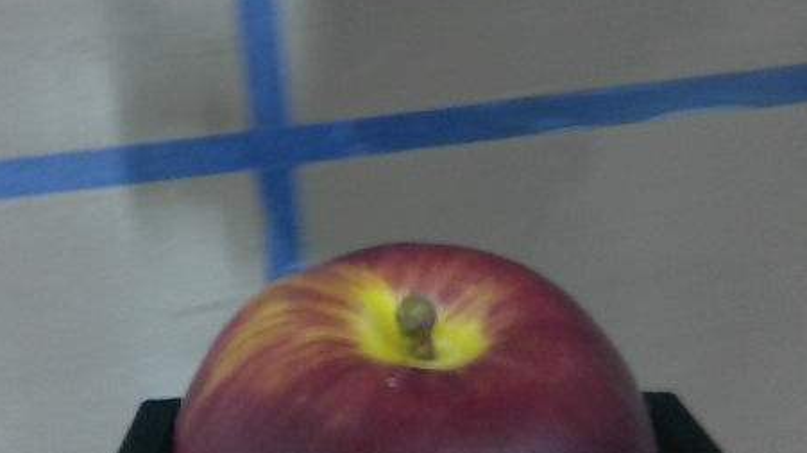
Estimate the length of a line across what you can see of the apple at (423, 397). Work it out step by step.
Actual size ≈ 7.0 cm
Edges: (185, 397), (641, 397)
Apparent size = 641 - 185 = 456 px
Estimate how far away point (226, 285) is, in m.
0.232
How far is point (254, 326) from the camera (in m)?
0.137
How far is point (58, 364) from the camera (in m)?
0.233
